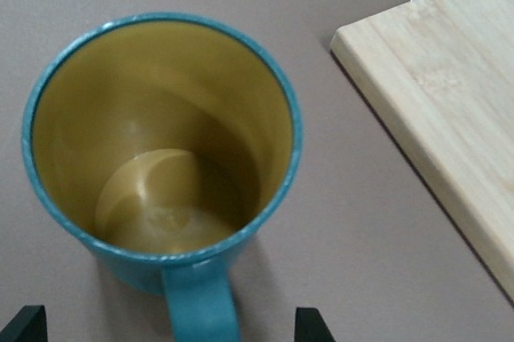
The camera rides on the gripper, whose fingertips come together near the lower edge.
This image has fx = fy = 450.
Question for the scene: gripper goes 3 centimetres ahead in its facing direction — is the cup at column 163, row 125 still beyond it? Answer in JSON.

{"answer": true}

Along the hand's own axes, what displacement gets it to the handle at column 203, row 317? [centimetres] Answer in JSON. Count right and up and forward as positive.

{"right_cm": 1.2, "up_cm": 2.5, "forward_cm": -4.2}

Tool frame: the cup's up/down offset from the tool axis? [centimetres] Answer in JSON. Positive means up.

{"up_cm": 7.8}

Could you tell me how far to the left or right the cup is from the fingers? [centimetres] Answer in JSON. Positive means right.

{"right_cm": -0.6}

